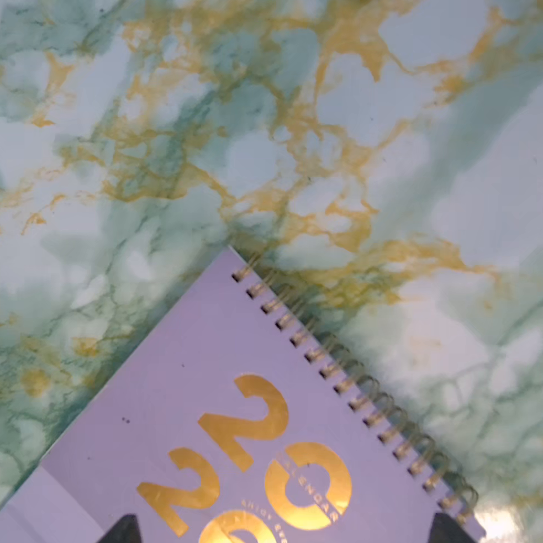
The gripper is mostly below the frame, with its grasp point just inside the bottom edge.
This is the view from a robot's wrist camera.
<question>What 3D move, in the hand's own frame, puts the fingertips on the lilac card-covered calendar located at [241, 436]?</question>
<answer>16 mm to the left, 26 mm down, 63 mm forward</answer>
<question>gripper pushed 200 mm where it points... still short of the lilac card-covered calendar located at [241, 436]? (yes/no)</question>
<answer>No</answer>
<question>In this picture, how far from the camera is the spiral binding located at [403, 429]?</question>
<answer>159 mm</answer>
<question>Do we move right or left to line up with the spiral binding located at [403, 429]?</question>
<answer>Right</answer>
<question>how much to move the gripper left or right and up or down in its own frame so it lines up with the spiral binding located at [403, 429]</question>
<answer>54 mm to the right, 21 mm down</answer>
